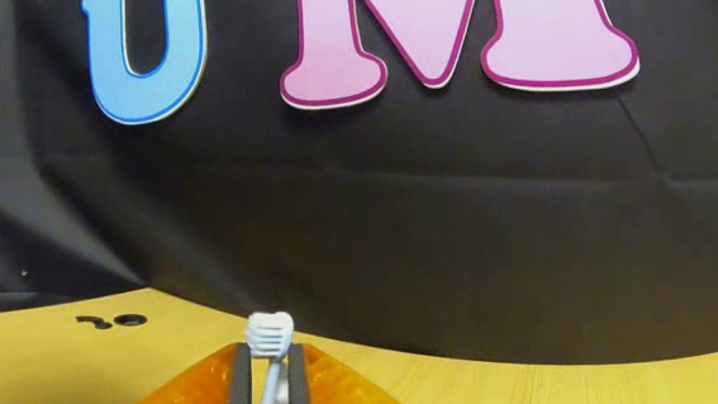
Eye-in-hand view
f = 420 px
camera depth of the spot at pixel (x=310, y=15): 384 millimeters
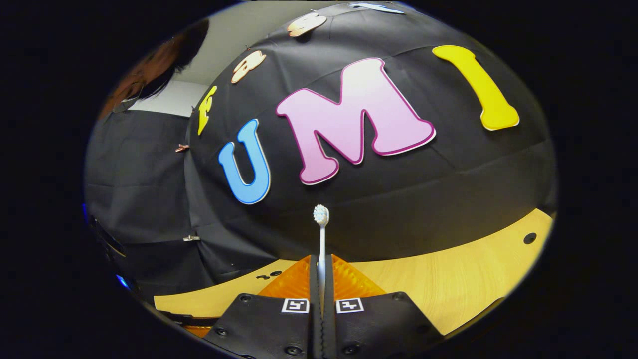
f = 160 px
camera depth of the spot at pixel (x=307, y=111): 391 millimeters
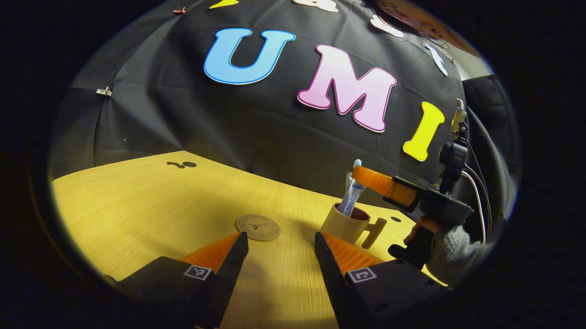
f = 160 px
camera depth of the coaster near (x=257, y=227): 289 millimeters
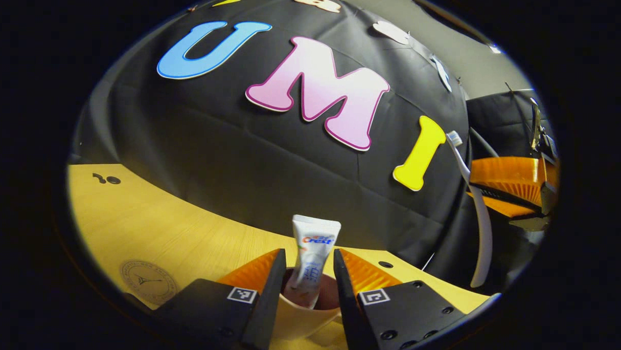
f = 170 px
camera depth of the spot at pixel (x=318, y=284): 118 millimeters
